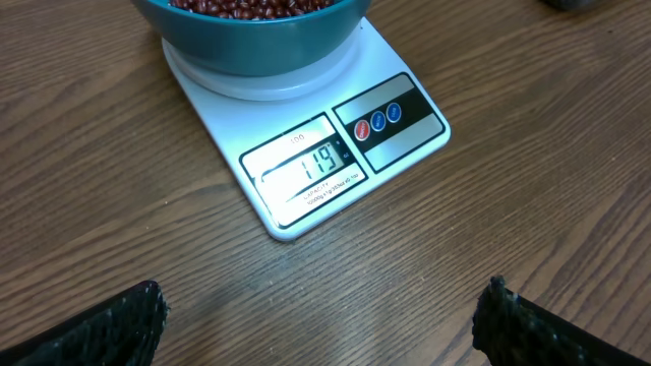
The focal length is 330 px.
Estimate how far from the lens the point at column 281, row 342 is.
Answer:
Approx. 8 in.
Farther one, the point at column 173, row 303 or the point at column 623, row 85?
Answer:
The point at column 623, row 85.
dist the point at column 405, row 79 to the point at column 400, row 220?
Answer:
Approx. 4 in.
Does the point at column 365, row 324 or the point at column 405, row 79 sit farther from the camera?
Answer:
The point at column 405, row 79.
How far back from the lens is the point at column 400, row 220?
Answer:
Approx. 9 in.
What is the depth value of the point at column 589, row 297?
Answer:
Approx. 9 in.
Give an estimate of the distance between the point at column 173, row 303 and the point at column 281, row 342.
Answer:
Approx. 3 in.
